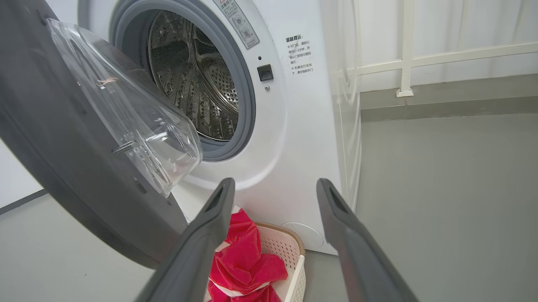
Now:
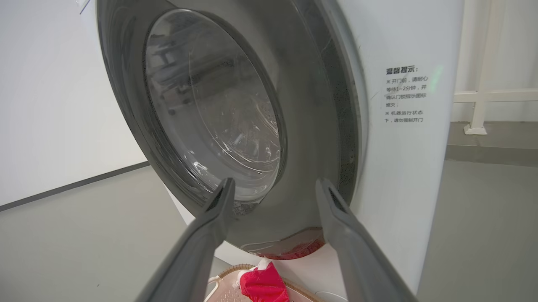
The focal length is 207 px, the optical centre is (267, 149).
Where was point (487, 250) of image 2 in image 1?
[412, 181]
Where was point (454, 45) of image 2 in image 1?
[317, 19]
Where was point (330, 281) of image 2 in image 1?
[287, 212]
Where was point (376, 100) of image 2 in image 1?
[284, 60]
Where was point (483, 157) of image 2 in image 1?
[411, 114]
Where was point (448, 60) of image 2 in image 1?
[316, 29]
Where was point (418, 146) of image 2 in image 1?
[314, 88]
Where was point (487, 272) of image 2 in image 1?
[411, 195]
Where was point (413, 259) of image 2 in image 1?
[332, 172]
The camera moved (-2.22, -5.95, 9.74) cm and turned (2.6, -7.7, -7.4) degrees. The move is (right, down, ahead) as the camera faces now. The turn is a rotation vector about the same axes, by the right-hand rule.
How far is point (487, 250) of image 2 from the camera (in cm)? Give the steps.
In image 1: (412, 181)
Lens distortion: too large to triangulate
Depth by eye ≈ 49.2 cm
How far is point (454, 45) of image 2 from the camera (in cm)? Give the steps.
In image 1: (317, 19)
Lens distortion: too large to triangulate
Depth by eye ≈ 14.1 cm
